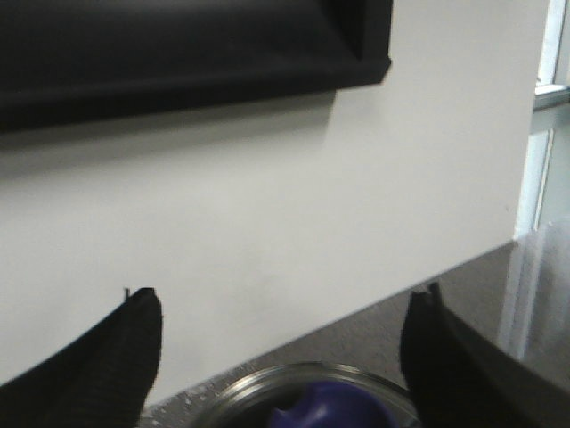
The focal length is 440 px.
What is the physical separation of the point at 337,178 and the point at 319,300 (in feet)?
0.516

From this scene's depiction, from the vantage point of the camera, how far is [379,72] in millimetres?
401

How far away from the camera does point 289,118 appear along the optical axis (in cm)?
44.7

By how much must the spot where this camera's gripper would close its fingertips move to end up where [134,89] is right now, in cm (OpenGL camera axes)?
(-10.2, 10.5, -18.3)

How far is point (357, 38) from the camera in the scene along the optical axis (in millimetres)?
394

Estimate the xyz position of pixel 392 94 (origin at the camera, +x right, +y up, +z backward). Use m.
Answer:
(0.121, 0.116, -0.501)

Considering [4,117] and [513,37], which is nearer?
[4,117]

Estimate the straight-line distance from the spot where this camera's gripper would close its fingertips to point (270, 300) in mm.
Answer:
398

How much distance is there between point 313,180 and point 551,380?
0.334 m

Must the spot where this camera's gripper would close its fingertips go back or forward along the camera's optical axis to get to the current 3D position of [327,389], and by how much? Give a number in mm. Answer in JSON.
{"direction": "forward", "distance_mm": 112}

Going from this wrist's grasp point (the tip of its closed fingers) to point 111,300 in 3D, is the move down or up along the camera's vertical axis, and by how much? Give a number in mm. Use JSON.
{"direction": "down", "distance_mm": 62}

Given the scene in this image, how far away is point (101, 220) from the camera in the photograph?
1.240 feet

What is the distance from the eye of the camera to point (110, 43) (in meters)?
0.302

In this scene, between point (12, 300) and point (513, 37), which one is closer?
point (12, 300)

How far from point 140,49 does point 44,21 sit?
0.059 m

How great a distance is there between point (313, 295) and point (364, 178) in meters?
0.156

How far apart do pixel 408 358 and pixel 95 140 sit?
1.044 feet

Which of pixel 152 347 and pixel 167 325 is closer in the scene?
pixel 152 347

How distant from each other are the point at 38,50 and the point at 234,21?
0.474 feet

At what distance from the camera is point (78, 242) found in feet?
1.227

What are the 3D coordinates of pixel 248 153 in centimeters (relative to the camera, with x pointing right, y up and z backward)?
(-3.7, 4.2, -43.4)

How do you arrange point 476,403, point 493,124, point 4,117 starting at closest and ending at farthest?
point 476,403 < point 4,117 < point 493,124

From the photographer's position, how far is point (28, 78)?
10.73 inches

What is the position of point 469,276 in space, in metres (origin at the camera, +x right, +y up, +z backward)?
(0.269, -0.117, -0.645)

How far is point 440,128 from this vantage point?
1.831 ft

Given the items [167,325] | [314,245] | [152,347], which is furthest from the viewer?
[314,245]

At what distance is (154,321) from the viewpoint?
0.105 meters
